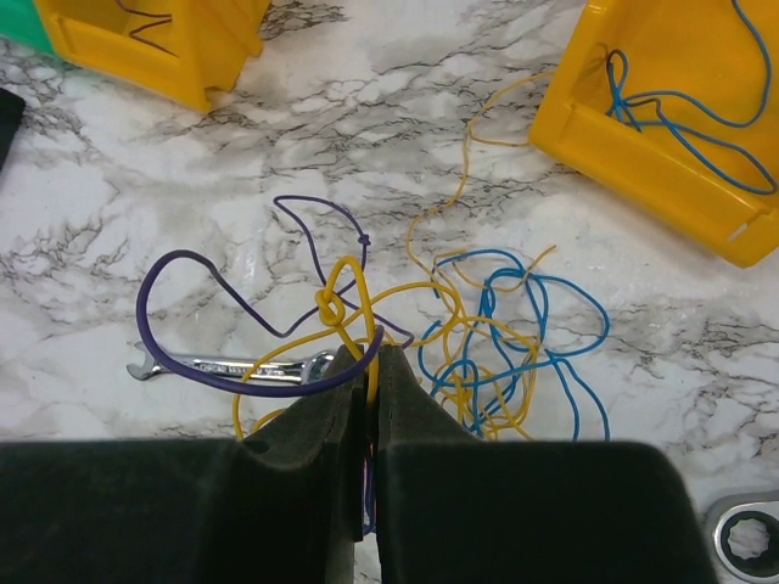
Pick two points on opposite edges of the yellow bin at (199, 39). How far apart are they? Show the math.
Real size: about 12.0 cm
Edge pixels: (61, 55), (247, 55)
Apparent size = 247 - 61 = 186 px
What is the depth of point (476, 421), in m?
0.258
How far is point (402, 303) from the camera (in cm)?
27.4
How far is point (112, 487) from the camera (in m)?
0.032
